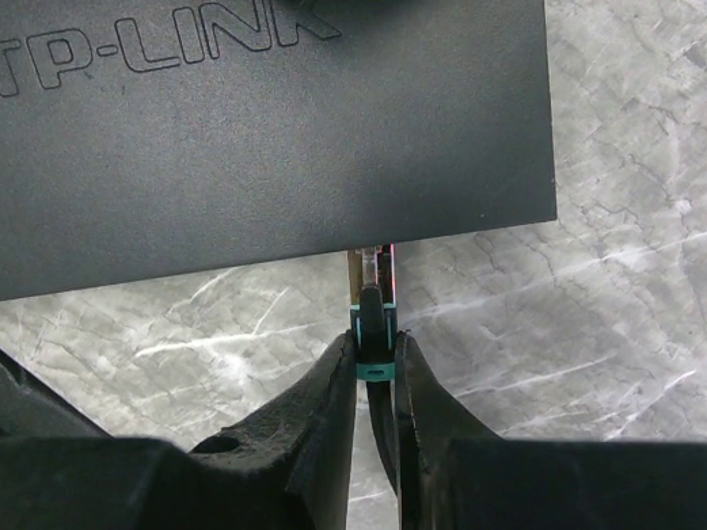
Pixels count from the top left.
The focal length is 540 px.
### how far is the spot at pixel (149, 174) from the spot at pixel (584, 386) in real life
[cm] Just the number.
13.1

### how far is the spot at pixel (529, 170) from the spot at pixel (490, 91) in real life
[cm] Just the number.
1.9

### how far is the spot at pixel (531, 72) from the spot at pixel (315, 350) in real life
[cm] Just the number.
9.5

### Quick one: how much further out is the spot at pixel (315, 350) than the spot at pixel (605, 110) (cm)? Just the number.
2.8

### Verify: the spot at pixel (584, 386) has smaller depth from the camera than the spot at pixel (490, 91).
no

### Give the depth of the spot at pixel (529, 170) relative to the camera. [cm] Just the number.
11.5

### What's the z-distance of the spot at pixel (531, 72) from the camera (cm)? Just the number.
10.9

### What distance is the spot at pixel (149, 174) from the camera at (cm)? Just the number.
12.1

